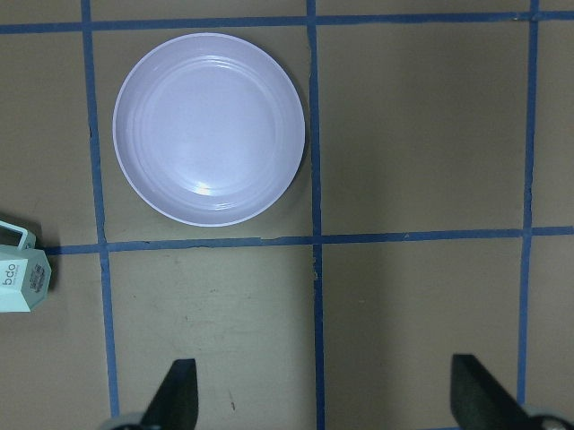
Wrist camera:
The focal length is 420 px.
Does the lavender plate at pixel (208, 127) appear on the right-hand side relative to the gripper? no
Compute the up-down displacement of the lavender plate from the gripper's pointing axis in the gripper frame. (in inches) up: 4.7 in
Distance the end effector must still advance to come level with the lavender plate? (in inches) 12.1 in
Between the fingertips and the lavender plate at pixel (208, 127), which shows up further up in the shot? the lavender plate at pixel (208, 127)
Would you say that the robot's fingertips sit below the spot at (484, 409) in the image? no
